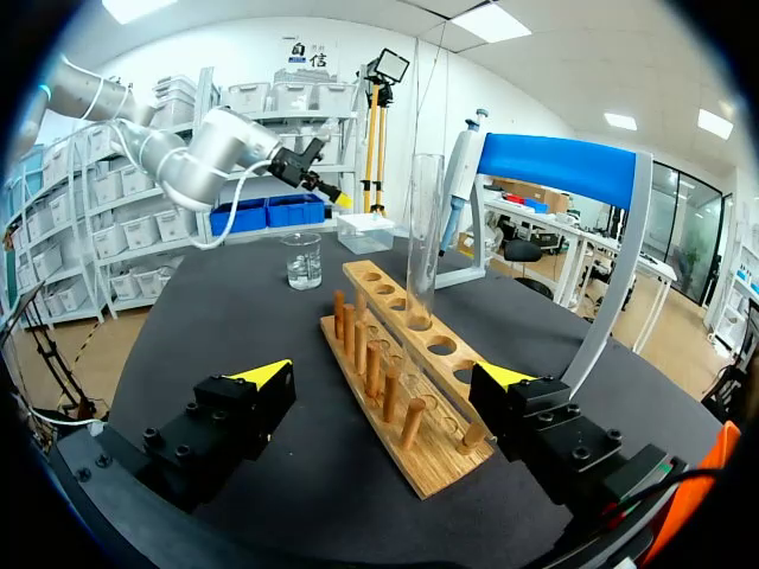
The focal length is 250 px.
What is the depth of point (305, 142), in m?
1.48
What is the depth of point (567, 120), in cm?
330.9
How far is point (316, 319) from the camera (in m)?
0.33
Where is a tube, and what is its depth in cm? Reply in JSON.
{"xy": [428, 165], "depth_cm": 14.0}
